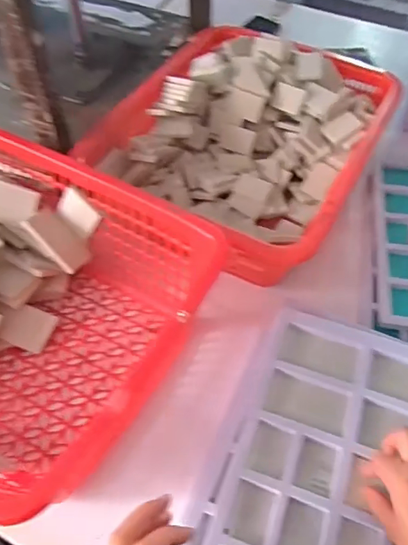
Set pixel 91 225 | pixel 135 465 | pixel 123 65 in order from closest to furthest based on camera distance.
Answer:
pixel 135 465
pixel 91 225
pixel 123 65

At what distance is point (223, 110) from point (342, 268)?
0.319m

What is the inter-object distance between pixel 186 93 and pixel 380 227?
36.1 cm

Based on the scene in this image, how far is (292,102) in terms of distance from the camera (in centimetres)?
76.6

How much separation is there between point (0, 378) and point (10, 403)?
4.4cm

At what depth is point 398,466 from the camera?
1.366 ft

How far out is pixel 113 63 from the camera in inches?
35.64

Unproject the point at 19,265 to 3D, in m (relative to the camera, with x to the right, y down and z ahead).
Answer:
(-0.241, -0.008, 0.636)

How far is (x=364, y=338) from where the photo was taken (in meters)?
0.575

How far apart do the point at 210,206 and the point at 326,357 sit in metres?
0.304

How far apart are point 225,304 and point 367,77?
44.7 centimetres

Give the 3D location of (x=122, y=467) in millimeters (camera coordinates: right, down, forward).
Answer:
(-93, 222, 541)

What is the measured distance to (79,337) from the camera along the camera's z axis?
2.120ft

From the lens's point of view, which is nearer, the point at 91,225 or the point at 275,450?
the point at 275,450

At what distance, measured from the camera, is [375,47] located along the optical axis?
1093mm

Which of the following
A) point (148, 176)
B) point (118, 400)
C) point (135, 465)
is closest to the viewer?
point (118, 400)

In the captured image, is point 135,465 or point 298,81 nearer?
point 135,465

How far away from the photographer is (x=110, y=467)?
53.9 cm

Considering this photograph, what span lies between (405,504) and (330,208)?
355mm

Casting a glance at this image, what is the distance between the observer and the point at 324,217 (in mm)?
603

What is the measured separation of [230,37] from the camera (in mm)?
850

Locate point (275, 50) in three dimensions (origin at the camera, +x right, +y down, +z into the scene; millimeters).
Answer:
(116, -359, 790)
